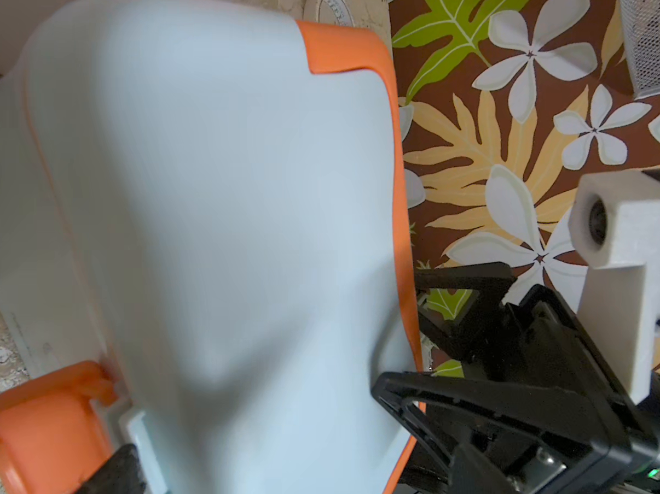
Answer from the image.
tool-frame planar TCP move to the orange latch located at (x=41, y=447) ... left 7 cm and up 0 cm
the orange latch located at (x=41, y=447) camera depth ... 10 cm
